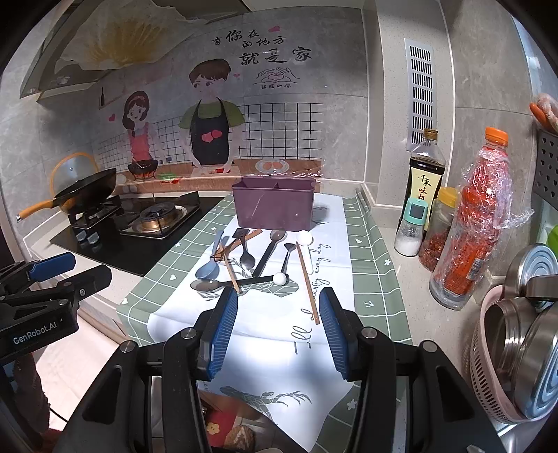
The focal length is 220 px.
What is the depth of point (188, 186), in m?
0.807
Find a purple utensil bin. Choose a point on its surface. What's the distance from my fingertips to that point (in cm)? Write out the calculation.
Where the fingertips would meet: pixel (279, 296), depth ≈ 12.9 cm
Purple utensil bin: pixel (266, 202), depth ≈ 47.9 cm
Ahead = object depth - fingertip depth = 47.9 - 12.9 = 35.0 cm
Right of the fingertips ≈ -2.8 cm
Down from the fingertips ≈ -11.5 cm
Total distance = √(ahead² + right² + down²) = √(35.0² + (-2.8)² + (-11.5)²) = 36.9 cm
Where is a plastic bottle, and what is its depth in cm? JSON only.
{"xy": [427, 162], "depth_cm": 34.7}
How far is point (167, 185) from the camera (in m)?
0.825
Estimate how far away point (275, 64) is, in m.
0.523
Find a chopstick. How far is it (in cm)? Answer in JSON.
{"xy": [313, 301], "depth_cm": 31.6}
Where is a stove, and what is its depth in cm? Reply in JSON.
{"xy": [126, 235], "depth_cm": 51.0}
